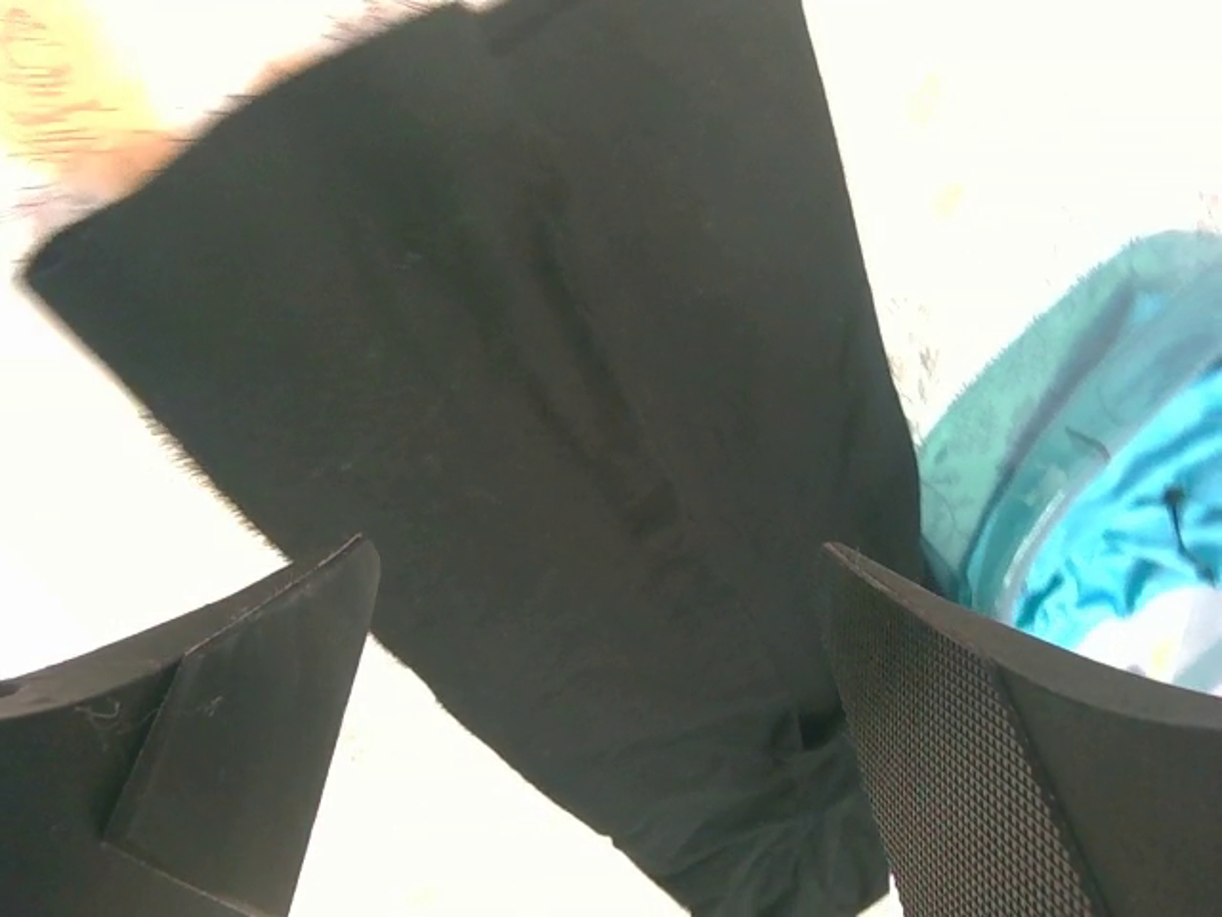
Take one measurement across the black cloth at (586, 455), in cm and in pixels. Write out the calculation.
True size: about 23.2 cm
Endpoints: (384, 643), (850, 212)
Size in pixels = sqrt((850 - 384)^2 + (643 - 212)^2) = 635 px
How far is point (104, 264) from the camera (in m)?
0.182
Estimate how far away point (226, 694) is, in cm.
9.2
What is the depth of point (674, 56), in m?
0.220
